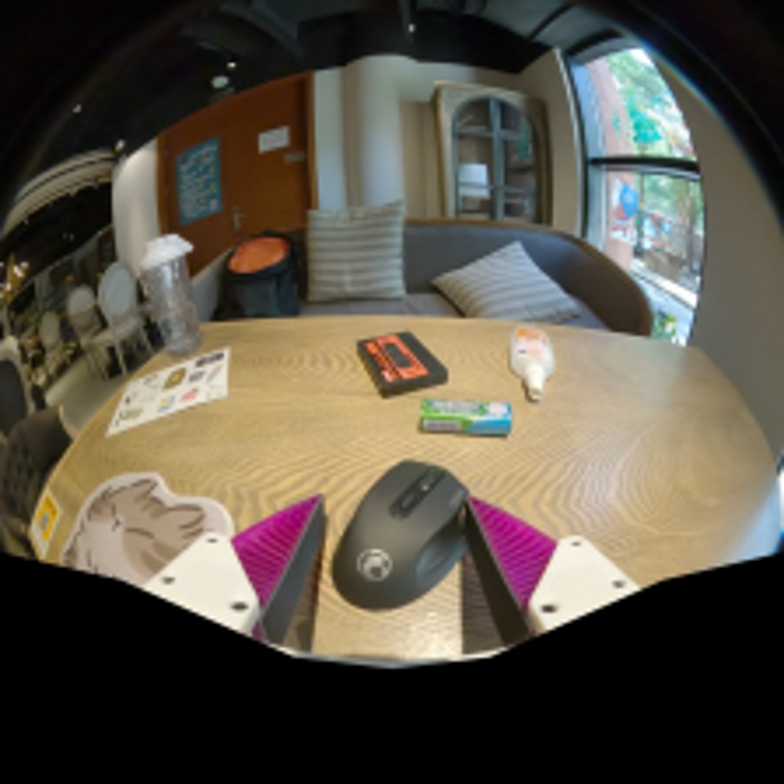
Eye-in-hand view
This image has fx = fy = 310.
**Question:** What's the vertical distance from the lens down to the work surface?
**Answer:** 7.9in

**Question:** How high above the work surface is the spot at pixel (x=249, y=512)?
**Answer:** 0.0in

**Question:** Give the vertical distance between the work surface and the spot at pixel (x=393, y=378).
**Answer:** 0.6in

